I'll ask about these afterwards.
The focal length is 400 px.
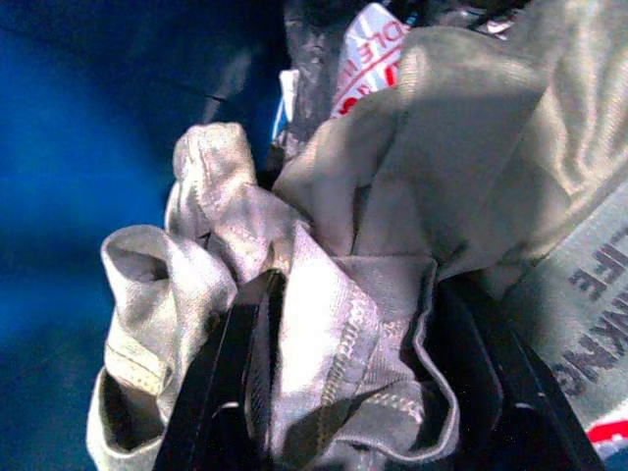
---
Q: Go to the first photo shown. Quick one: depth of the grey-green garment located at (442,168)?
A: 9.2 cm
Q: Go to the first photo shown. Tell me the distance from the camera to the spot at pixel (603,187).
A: 8.3 cm
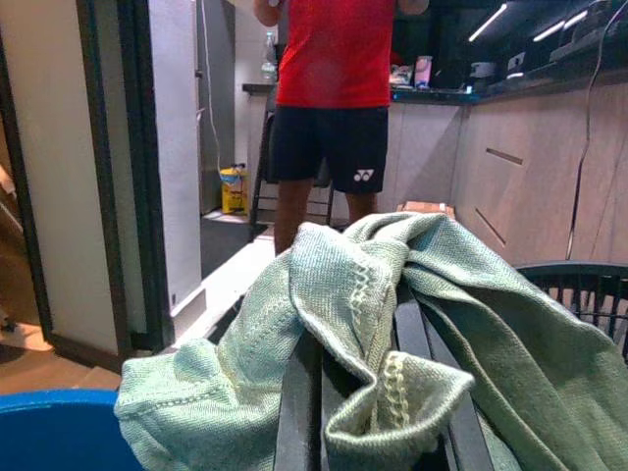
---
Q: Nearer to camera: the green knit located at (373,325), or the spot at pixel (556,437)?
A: The green knit located at (373,325)
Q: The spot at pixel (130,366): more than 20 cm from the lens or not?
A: No
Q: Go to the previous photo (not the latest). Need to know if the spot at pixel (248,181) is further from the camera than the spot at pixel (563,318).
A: Yes
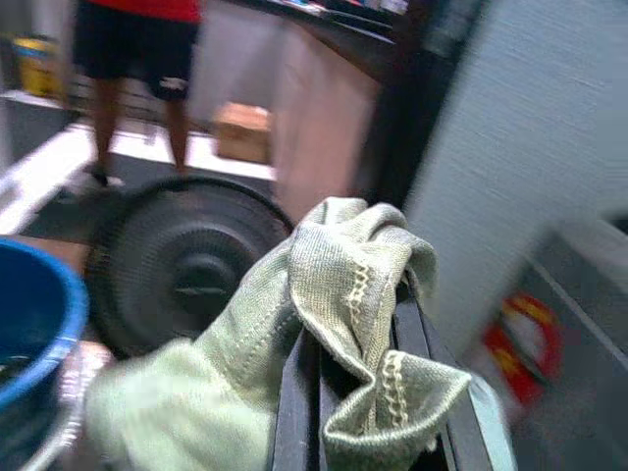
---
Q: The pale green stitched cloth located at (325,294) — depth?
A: 7.5 cm
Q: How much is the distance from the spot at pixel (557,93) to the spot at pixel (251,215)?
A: 36.9 cm
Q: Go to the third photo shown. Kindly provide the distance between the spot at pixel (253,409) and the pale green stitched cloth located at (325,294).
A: 3.5 cm
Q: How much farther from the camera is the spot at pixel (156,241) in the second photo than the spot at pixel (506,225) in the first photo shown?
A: 96.2 cm
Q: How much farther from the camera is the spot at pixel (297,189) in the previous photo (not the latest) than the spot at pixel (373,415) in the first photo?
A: 119.2 cm
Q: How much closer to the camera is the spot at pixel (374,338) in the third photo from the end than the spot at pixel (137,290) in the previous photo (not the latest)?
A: 97.6 cm
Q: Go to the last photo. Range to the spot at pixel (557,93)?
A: 32.2 cm
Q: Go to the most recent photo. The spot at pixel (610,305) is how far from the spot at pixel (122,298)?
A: 54.3 cm
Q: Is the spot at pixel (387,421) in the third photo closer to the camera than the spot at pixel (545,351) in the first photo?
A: Yes
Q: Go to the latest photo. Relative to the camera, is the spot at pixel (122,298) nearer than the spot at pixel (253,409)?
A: No
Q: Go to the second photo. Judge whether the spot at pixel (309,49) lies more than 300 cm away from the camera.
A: No
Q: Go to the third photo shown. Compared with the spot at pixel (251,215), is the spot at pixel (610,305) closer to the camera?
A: Yes
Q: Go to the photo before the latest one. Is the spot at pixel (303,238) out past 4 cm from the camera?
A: Yes
